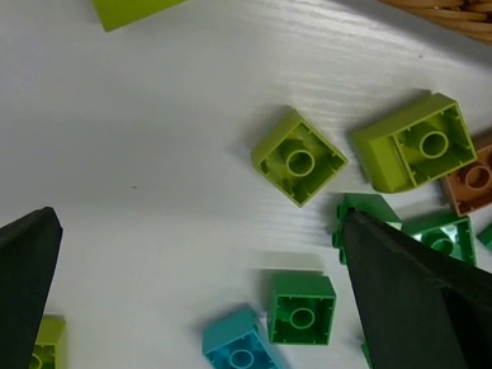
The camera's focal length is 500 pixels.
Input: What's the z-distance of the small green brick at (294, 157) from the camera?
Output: 23.5 centimetres
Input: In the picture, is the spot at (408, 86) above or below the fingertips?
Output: above
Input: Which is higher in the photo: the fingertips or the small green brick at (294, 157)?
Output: the small green brick at (294, 157)
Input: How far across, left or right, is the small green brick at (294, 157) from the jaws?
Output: right: 4.2 centimetres
